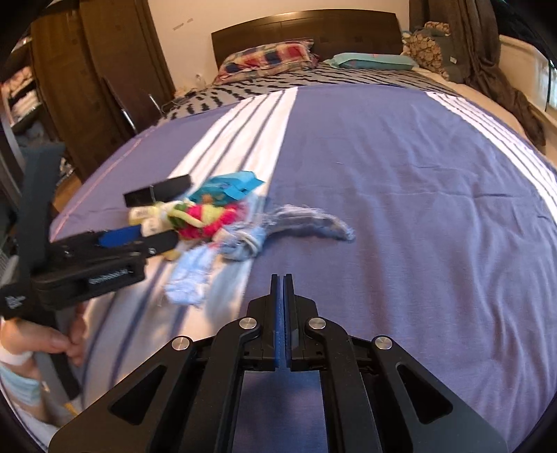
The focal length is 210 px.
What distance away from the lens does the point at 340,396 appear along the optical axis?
4.2cm

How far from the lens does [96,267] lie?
9.4 centimetres

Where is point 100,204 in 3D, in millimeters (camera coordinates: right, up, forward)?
(-391, 54, 350)

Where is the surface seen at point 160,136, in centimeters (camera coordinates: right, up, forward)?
(-38.3, 30.1, 57.5)

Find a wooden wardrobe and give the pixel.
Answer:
(104, 87)

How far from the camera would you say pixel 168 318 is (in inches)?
5.78

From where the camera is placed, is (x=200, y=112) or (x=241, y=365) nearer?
(x=241, y=365)

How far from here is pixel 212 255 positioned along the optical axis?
6.27 inches

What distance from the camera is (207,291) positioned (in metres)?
0.158

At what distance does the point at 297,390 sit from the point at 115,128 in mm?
1765

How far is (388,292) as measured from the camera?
0.405 feet

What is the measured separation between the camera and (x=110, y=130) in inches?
41.85

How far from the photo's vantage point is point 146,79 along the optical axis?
123.0 centimetres

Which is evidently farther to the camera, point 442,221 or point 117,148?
point 117,148

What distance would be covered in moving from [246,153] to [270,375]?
290mm

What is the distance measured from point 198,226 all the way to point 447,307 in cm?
20.0

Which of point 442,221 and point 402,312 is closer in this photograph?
point 402,312

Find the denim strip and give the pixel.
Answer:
(306,223)

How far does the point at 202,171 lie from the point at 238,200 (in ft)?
0.538
